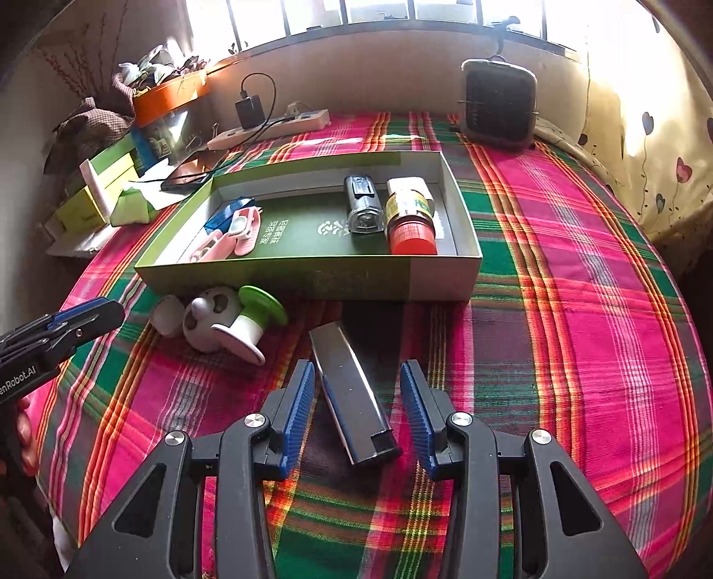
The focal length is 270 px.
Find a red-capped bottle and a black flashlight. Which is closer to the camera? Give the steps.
Red-capped bottle: at (410, 218), depth ≈ 15.9 cm
Black flashlight: at (363, 207), depth ≈ 18.6 cm
Depths: 15.9 < 18.6
Answer: red-capped bottle
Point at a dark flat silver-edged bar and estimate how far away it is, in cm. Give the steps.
Position in the image: (357, 401)
Edges: (327, 403), (370, 386)
Size in pixels = sqrt((370 - 327)^2 + (403 - 386)^2) = 46 px
Physical size ≈ 2.1 cm
Depth = focal length * physical size / size in pixels = 270 * 2.1 / 46 = 12.3 cm
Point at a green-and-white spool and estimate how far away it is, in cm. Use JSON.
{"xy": [256, 323], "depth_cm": 13.6}
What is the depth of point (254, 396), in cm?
13.1
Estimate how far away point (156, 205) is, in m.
0.268
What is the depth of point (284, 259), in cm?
14.1
